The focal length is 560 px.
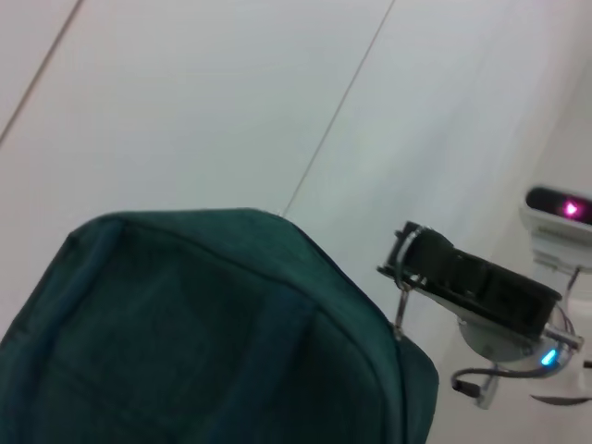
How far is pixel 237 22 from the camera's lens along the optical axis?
554mm

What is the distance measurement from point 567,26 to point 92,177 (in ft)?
4.201

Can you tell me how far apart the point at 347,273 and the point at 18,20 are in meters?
0.638

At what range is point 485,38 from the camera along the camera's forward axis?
39.87 inches

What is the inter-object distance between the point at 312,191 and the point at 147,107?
0.301 metres

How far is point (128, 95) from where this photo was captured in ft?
1.605

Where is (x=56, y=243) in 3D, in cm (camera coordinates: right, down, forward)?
(-20.0, 1.6, 48.7)

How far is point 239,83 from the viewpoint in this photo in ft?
1.919

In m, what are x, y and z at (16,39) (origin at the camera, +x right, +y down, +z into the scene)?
(-0.195, -0.132, 0.404)

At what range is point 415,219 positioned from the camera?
106.6 cm

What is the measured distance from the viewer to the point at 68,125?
459 millimetres

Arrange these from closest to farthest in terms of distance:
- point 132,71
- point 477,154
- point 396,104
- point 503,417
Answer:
point 132,71, point 396,104, point 477,154, point 503,417

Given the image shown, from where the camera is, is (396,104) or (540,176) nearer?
(396,104)

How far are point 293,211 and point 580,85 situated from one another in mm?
1264

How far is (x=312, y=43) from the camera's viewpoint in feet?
2.138

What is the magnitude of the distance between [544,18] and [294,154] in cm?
82.9

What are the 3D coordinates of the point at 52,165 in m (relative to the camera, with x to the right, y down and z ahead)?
(-0.192, -0.048, 0.459)

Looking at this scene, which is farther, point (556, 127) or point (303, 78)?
point (556, 127)

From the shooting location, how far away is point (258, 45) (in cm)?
58.7

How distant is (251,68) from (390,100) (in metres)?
0.309

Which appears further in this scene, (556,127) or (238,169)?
(556,127)

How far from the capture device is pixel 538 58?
1.279 meters

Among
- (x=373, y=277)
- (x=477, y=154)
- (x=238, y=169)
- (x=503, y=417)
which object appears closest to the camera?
(x=238, y=169)
